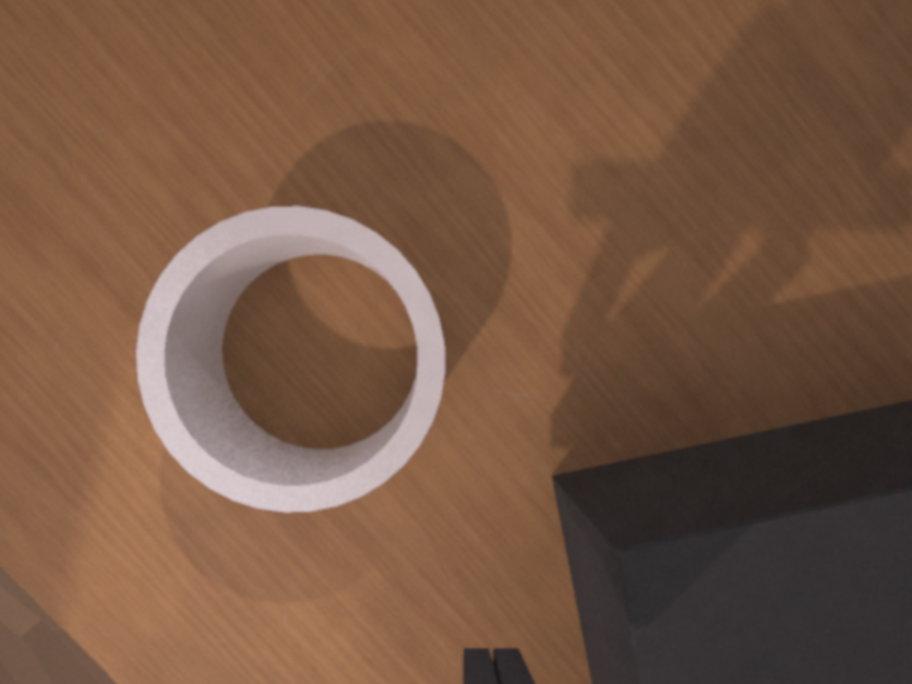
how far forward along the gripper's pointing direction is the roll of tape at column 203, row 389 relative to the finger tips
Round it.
4 cm.
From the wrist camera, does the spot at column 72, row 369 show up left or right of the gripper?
Left.
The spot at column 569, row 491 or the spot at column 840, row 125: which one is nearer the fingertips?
The spot at column 569, row 491.
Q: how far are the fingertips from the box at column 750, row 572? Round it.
8 cm.
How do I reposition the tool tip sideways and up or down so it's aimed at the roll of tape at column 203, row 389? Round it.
9 cm to the left and 8 cm up.
